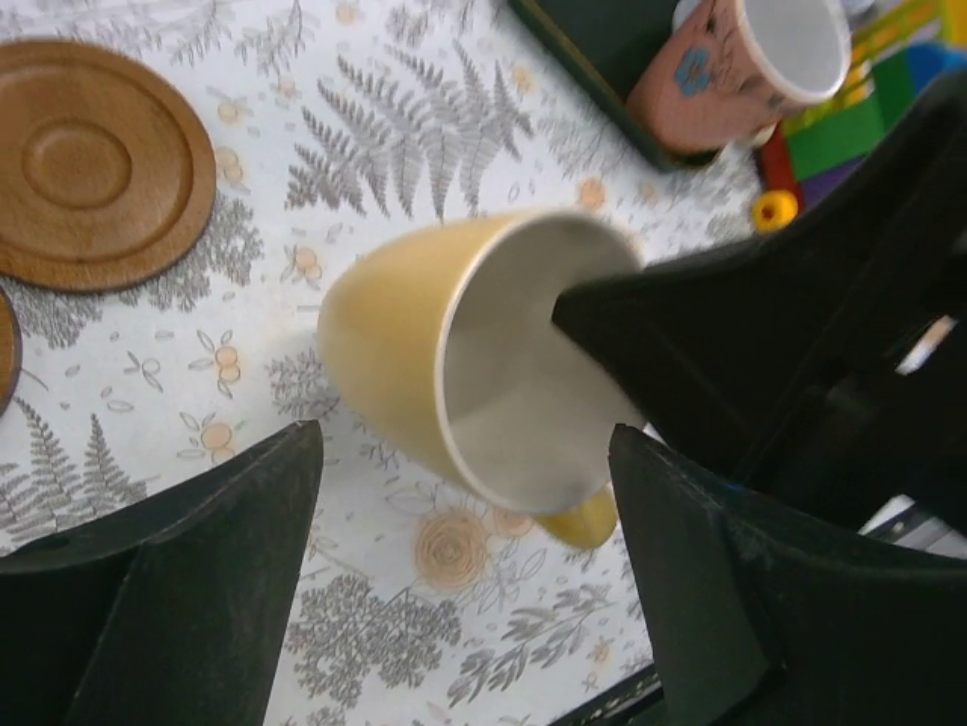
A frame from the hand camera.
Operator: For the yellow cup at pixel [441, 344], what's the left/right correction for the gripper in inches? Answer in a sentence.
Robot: That's 0.2 inches left.
